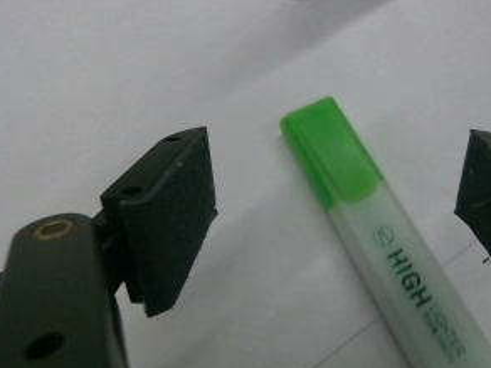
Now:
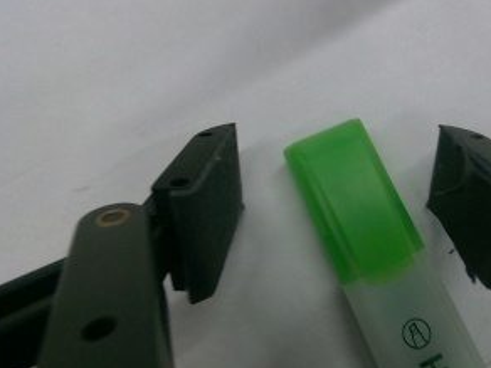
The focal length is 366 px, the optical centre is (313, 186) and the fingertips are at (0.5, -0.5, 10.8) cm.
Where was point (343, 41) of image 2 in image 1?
[320, 49]
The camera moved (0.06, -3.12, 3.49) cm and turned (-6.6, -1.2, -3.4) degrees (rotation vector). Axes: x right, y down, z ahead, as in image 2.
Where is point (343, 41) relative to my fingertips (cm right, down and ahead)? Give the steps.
Match in image 1: (320, 49)
Lens distortion: small
Corrected for the turn = (320, 49) rotated by (6.6, 1.2, 3.4) degrees = (338, -1)
Shift in y = -1 - 41 = -42 px
Pixels from centre = -1 - 186 = -187 px
Depth = (focal length × move down - pixels from centre × move ahead) / shift = (366 × (-3.12) - (-187) × 3.49) / (-42) = (-1141.92 - (-652.63)) / (-42) = -489.29 / (-42) = 11.6 cm
Right of the camera = (x - centre x) × depth / focal length = (343 - 313) × 11.6 / 366 = 1.0 cm
Down from the camera = (y - centre y) × depth / focal length = (41 - 186) × 11.6 / 366 = -4.6 cm
Offset = (right, down, depth) - fingertips = (1.0, -4.6, 11.6) - (0.5, -0.5, 10.8) = (0.5, -4.1, 0.8) cm
Between the fingers? no
